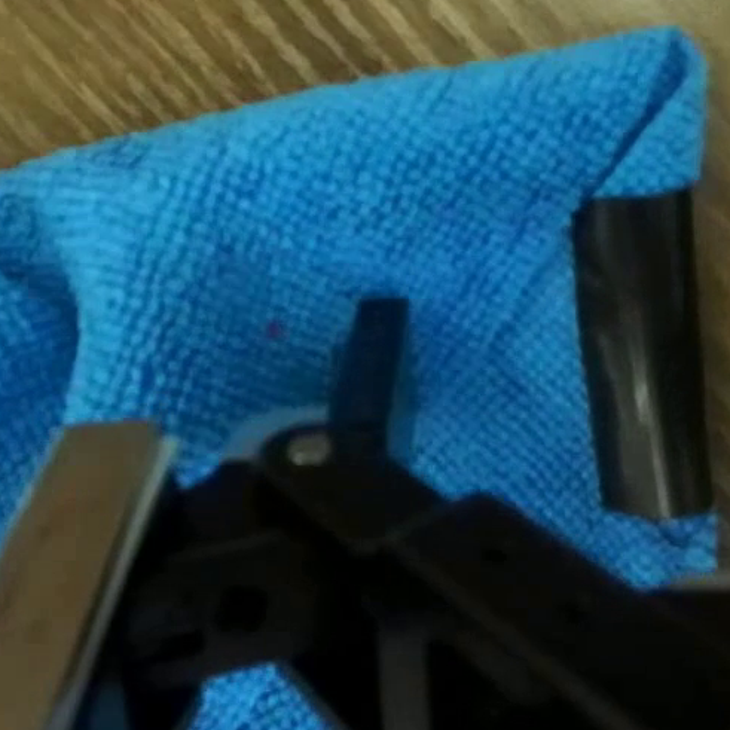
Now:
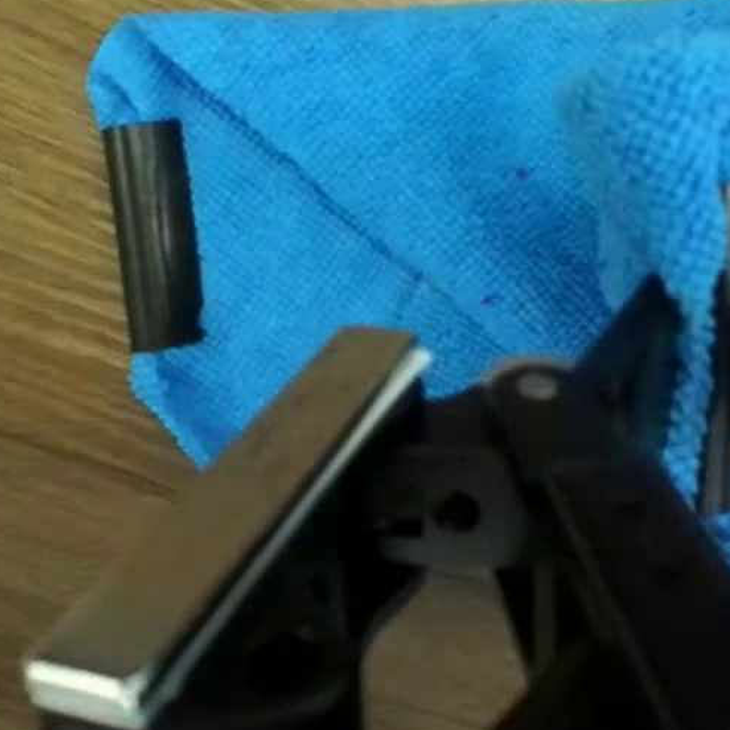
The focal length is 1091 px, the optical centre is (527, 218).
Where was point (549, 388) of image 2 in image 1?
on the gripper
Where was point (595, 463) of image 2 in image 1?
on the gripper
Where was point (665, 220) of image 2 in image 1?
moved
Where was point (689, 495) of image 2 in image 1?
on the gripper
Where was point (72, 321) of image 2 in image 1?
out of view
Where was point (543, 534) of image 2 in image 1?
on the gripper
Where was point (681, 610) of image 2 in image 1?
on the gripper
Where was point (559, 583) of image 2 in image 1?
on the gripper
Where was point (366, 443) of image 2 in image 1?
on the gripper
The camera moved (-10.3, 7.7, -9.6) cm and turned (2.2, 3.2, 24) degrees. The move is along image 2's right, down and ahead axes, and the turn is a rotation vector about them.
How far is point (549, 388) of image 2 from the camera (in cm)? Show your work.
Same point in image 1: it moves with the camera, so can't triangulate
Depth by eye: about 12.3 cm
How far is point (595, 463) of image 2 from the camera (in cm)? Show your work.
Same point in image 1: it moves with the camera, so can't triangulate
Depth by eye: about 10.5 cm
